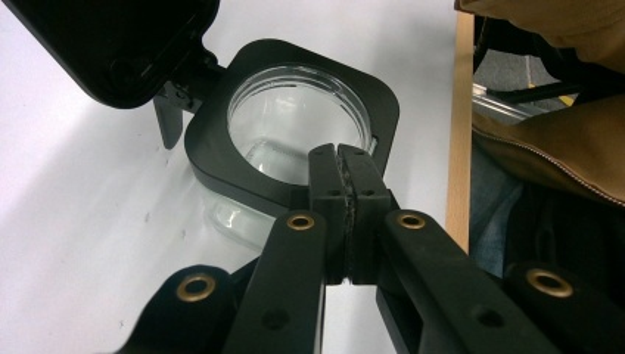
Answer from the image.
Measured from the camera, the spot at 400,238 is 69 mm away.
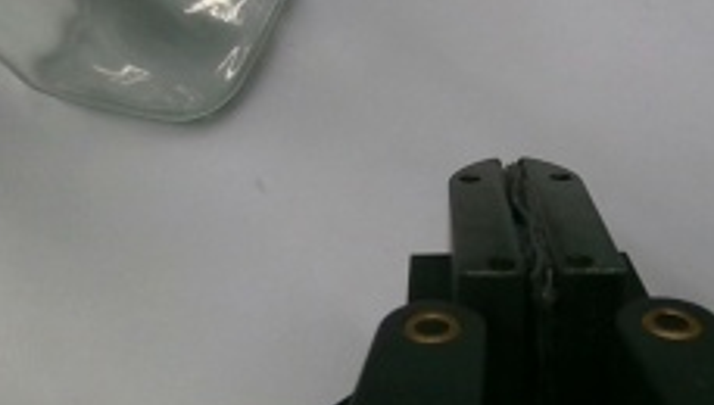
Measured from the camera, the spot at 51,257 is 186 mm away.
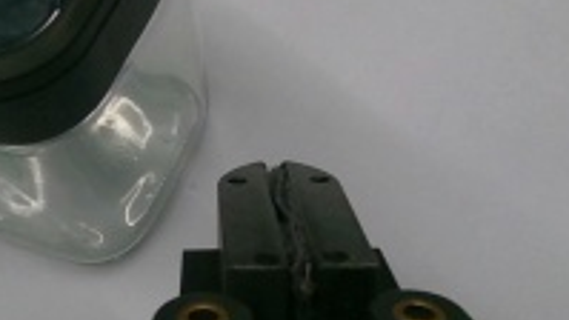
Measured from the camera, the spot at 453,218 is 181 mm away.
